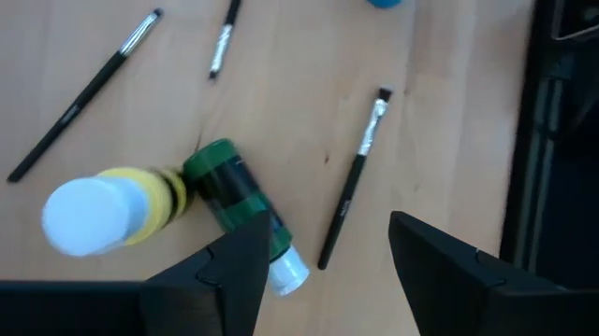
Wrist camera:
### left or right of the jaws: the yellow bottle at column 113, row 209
left

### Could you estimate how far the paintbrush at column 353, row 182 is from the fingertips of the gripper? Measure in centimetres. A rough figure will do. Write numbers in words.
ten centimetres

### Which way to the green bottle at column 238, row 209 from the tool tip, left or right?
left

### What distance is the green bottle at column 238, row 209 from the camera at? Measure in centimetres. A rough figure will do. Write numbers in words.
seventeen centimetres

